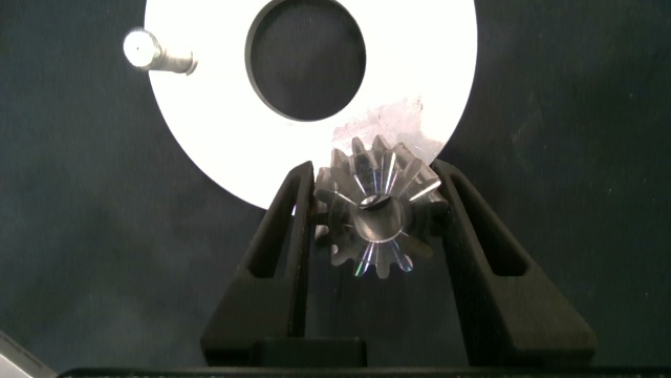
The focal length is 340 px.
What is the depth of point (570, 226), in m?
0.150
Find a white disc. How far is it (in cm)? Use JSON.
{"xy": [241, 141], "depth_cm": 14.7}
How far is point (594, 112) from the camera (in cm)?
13.5
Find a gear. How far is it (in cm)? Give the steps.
Position in the image: (379, 184)
Edges: (365, 148), (398, 264)
Size in the image = sqrt((398 - 365)^2 + (264 - 148)^2) = 121 px
Actual size ≈ 3.8 cm
Depth = focal length * actual size / size in the image = 340 * 3.8 / 121 = 10.7 cm
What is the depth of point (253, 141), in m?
0.146
